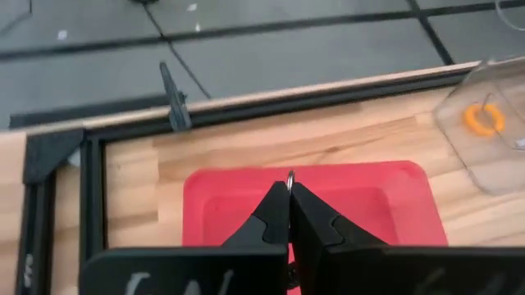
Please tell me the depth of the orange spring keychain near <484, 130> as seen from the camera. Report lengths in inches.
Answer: ~15.5 in.
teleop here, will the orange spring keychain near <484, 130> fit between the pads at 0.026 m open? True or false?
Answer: False.
